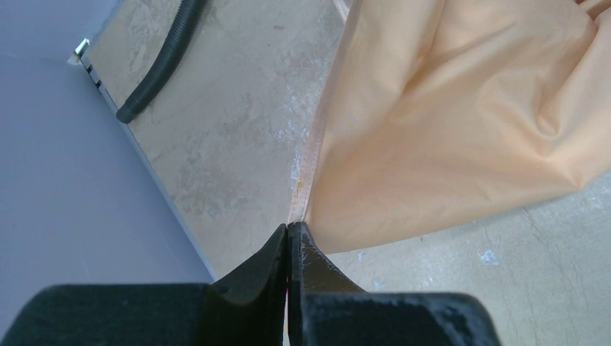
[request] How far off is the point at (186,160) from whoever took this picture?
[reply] 43.6 centimetres
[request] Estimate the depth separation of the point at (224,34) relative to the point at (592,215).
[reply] 10.5 centimetres
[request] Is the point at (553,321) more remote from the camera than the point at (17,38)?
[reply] nope
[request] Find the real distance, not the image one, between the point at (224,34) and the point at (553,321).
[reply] 47.3 centimetres
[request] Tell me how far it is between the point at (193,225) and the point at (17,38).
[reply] 35.5 centimetres
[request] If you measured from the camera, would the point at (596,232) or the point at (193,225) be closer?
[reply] the point at (596,232)
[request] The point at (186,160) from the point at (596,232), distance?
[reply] 46.5 centimetres
